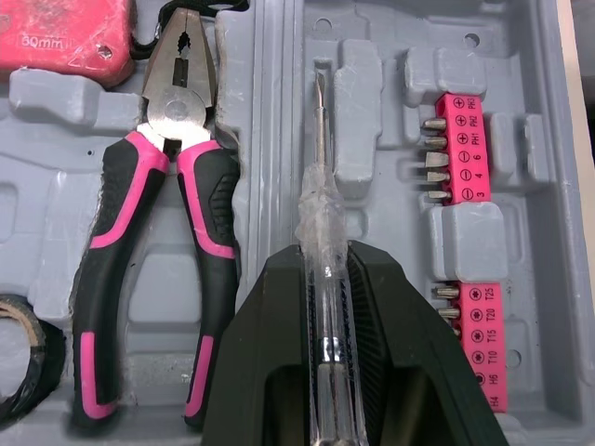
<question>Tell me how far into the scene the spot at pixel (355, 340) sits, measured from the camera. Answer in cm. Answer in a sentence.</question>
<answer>I'd say 8.0 cm.</answer>
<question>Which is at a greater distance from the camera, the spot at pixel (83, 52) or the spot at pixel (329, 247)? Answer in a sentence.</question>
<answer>The spot at pixel (83, 52), it's more distant.</answer>
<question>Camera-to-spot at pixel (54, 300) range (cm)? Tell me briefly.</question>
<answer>Depth: 12.7 cm.</answer>
